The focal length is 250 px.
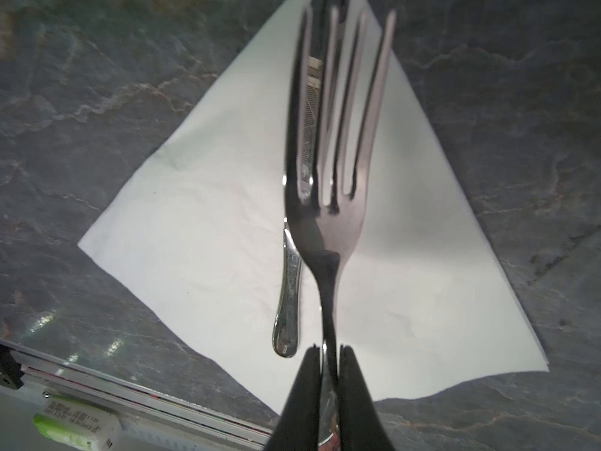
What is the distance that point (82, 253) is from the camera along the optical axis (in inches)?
7.09

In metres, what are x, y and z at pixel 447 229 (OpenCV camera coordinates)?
(0.064, 0.001, 0.104)

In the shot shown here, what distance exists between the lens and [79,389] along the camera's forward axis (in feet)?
1.004

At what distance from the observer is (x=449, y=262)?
0.111 metres

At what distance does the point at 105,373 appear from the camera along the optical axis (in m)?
0.271

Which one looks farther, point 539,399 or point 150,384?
point 150,384

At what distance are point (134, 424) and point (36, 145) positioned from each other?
0.314 metres

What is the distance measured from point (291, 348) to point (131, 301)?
11.8cm

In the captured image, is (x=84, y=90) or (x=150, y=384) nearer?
(x=84, y=90)

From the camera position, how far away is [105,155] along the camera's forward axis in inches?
5.28

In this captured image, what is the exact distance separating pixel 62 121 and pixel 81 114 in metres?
0.013

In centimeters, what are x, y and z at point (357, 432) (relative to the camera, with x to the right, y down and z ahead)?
(1.3, 4.5, 5.9)

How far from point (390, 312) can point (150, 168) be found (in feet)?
0.457

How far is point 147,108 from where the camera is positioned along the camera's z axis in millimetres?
115

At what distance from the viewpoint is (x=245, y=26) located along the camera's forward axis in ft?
0.292

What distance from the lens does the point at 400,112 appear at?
3.41 inches

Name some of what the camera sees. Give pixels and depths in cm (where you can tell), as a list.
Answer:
- knife (289, 297): 14.8 cm
- white paper napkin (197, 241): 14.5 cm
- fork (337, 218)

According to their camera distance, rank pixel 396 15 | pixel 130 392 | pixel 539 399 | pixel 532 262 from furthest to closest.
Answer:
pixel 130 392 > pixel 539 399 > pixel 532 262 > pixel 396 15
